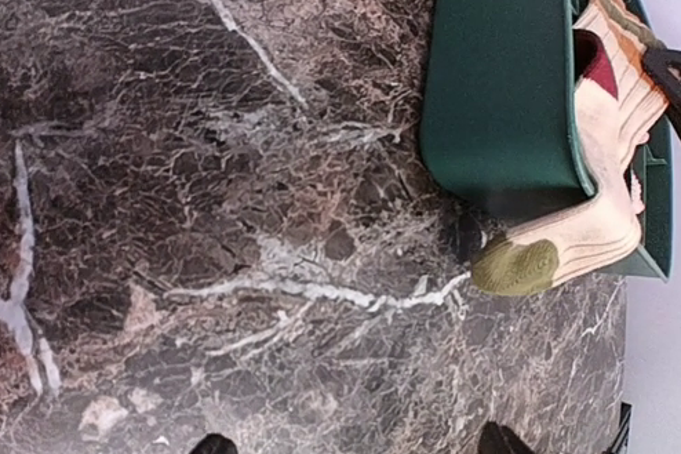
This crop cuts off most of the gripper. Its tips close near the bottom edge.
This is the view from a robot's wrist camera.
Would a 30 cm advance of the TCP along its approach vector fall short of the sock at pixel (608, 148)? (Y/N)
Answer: N
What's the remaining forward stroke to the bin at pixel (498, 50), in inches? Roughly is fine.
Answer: 6 in or so.
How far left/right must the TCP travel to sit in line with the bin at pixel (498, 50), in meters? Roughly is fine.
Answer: Approximately 0.06 m right.
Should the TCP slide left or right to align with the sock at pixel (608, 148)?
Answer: The answer is right.
